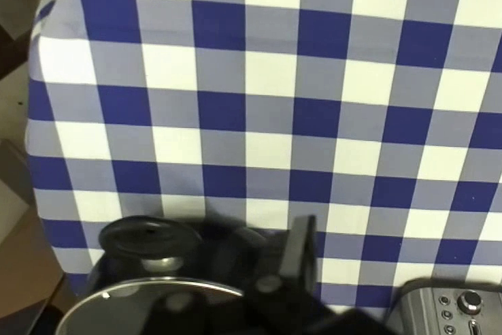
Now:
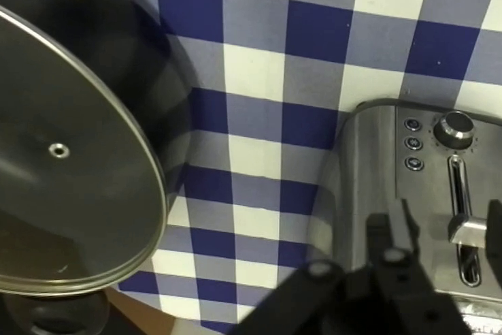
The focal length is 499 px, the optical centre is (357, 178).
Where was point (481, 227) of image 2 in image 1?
out of view
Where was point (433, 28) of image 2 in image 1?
[450, 241]
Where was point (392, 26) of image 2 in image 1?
[426, 242]
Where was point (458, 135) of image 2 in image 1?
[473, 307]
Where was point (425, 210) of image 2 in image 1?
out of view
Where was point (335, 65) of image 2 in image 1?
[391, 263]
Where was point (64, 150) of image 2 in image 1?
out of view
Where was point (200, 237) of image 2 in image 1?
out of view
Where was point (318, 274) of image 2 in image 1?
on the gripper
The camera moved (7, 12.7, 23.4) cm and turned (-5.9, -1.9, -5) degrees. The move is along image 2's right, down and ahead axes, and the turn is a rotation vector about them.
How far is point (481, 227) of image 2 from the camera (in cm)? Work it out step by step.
Match in image 1: out of view, so can't triangulate
Estimated depth ~ 26.0 cm
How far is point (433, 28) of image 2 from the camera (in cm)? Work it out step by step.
Match in image 1: (450, 241)
Lens distortion: small
With the camera's turn undone = (450, 241) rotated by (5.9, 1.9, 5) degrees = (463, 198)
Shift in y = 198 - 28 = 170 px
Pixels from centre = 198 - 178 = 20 px
Depth = (focal length * move down - pixels from centre * move ahead) / shift = (499 * 12.7 - 20 * 23.4) / 170 = (6337.3 - 468) / 170 = 5869.3 / 170 = 34.5 cm
